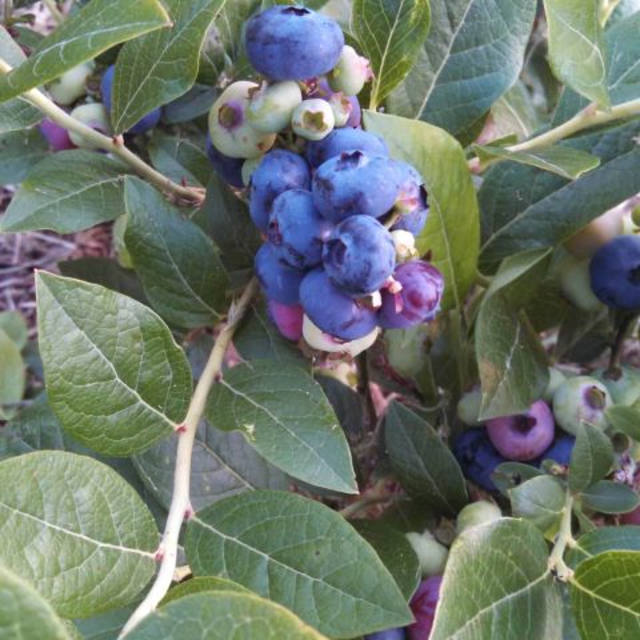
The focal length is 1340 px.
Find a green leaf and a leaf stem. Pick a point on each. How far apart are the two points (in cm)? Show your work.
Green leaf: pixel (298, 560), depth ≈ 21.6 cm
Leaf stem: pixel (186, 460), depth ≈ 23.1 cm
Offset across the image ≈ 2.4 cm
Depth offset = 23.1 − 21.6 = 1.5 cm
Distance = √(offset across the image² + depth offset²) = √(2.4² + 1.5²) = 2.8 cm
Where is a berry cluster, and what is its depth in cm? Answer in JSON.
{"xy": [323, 190], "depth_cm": 20.5}
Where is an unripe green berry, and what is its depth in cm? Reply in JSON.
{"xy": [274, 107], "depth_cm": 22.0}
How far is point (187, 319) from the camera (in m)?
0.26
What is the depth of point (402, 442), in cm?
26.2
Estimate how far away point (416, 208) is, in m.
0.21
